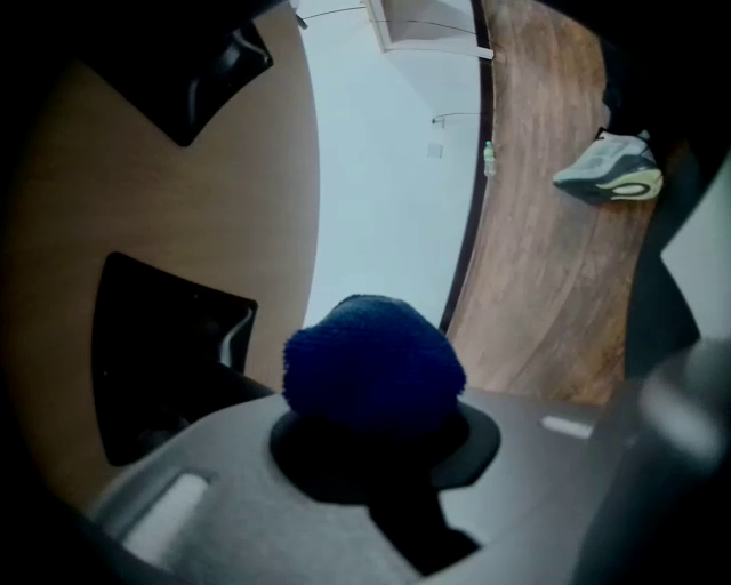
Between pixel (362,154) and pixel (499,270), the one more in the foreground is pixel (499,270).
Between pixel (358,199) and pixel (511,314), the one more in the foreground is pixel (511,314).
Between pixel (331,211) and pixel (448,321), the one more in the foreground is pixel (331,211).
Pixel (500,224) lies at roughly 784 mm from the camera.
